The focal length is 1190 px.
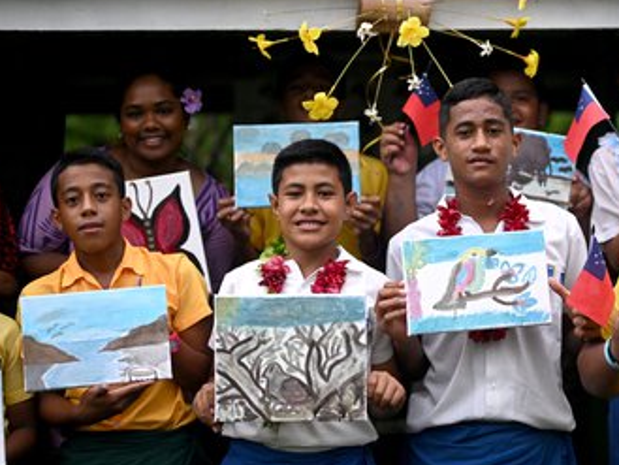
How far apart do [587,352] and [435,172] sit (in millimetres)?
1561

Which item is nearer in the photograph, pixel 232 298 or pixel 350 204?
pixel 232 298

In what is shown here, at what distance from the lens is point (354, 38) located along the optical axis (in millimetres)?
6489

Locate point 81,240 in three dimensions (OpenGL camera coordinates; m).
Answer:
(-0.82, -0.02, -4.39)

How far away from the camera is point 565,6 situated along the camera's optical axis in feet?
16.8

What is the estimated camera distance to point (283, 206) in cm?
429

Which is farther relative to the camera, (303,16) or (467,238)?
(303,16)

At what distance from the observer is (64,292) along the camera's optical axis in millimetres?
4245

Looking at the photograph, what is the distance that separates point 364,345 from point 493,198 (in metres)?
0.79

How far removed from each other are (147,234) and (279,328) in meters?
1.10

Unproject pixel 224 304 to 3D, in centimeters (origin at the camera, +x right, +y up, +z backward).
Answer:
(-27, -23, -393)

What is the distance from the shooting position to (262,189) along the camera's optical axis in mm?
4737

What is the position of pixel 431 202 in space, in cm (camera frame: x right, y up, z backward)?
(53, 13, -515)

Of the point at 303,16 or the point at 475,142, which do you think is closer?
the point at 475,142

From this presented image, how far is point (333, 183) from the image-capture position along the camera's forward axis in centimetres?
430

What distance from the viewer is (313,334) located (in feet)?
12.9

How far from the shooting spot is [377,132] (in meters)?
6.76

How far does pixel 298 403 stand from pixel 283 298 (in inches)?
13.8

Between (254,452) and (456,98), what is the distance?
146 centimetres

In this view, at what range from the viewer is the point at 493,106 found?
14.0ft

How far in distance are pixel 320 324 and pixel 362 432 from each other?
0.49 meters
